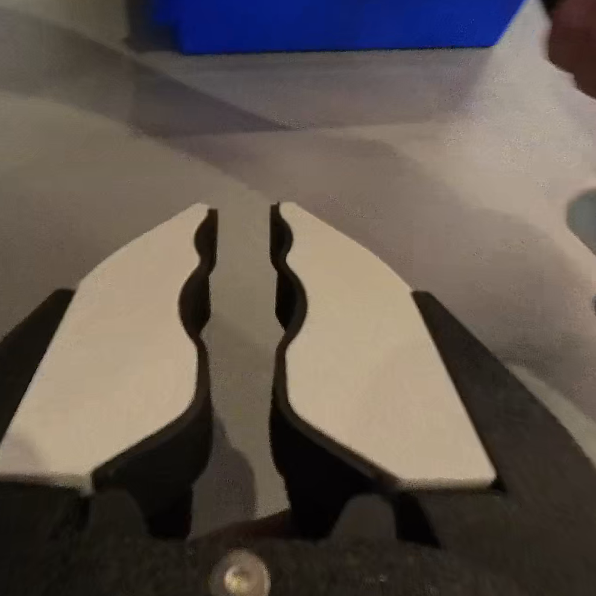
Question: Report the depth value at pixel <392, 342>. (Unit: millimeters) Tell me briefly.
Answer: The camera is 87 millimeters from pixel <392, 342>.

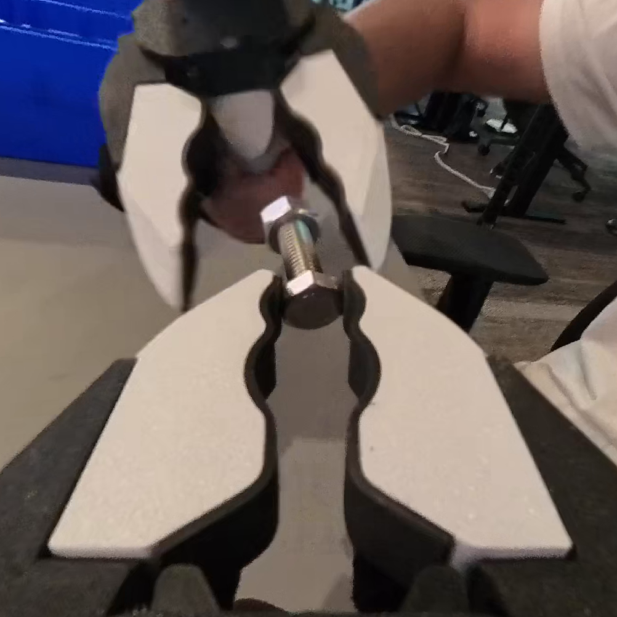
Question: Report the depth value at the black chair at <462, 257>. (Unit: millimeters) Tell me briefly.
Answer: The camera is 554 millimeters from the black chair at <462, 257>.

